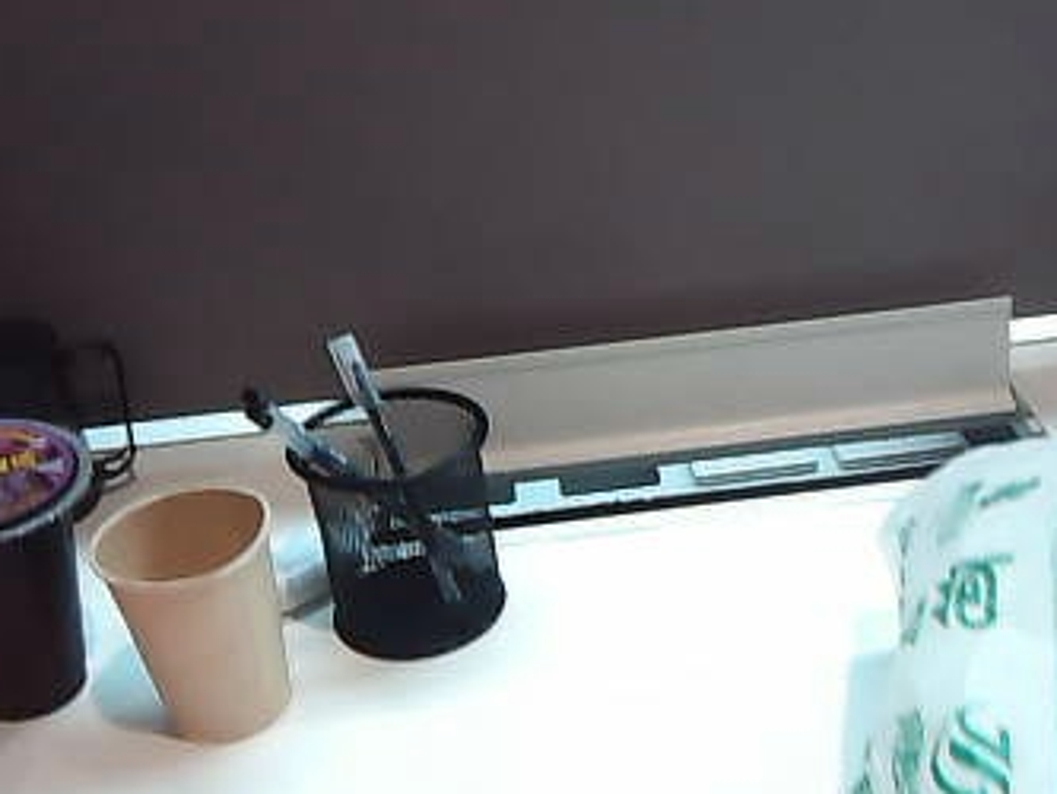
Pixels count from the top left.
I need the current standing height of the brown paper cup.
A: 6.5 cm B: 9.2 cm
B
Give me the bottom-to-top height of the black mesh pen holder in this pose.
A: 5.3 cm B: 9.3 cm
B
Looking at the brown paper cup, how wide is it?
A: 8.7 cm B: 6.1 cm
B
